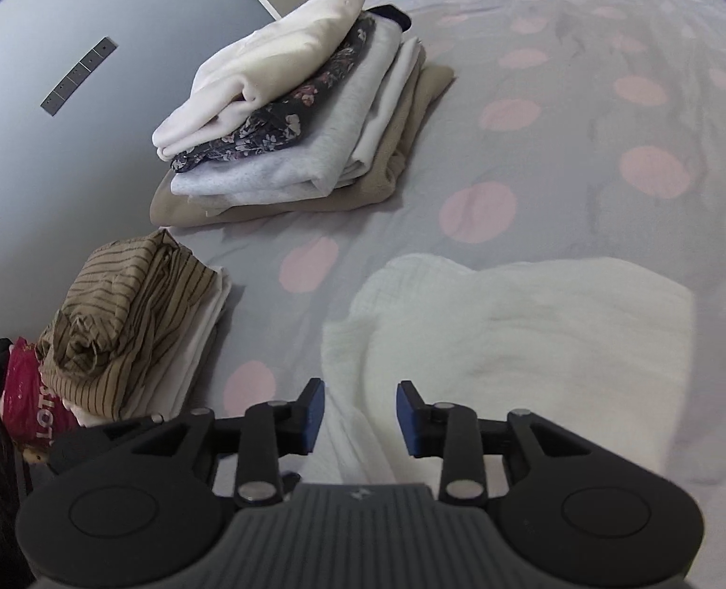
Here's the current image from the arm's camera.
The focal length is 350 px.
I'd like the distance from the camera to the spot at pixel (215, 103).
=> 27.6 cm.
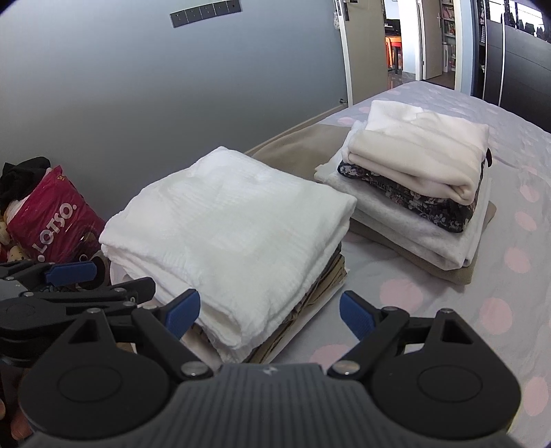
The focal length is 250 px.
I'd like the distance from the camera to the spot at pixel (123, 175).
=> 124.9 cm.
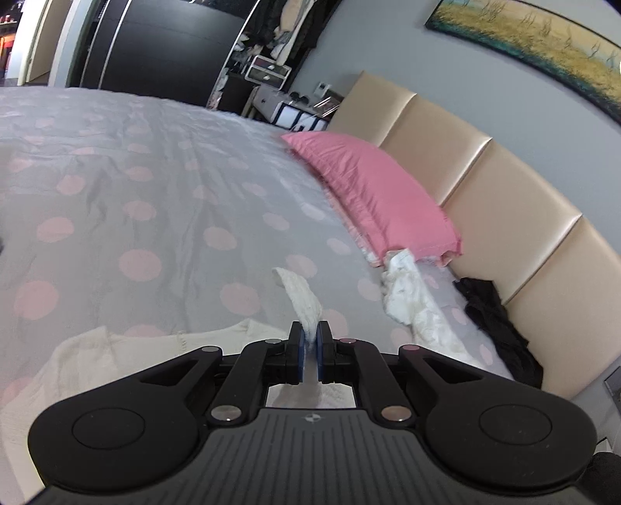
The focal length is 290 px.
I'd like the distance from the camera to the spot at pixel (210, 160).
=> 78.7 cm.
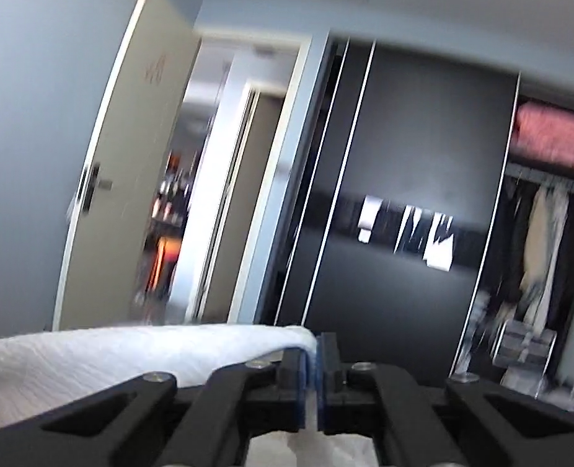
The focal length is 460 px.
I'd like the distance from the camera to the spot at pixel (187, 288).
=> 418.1 cm.
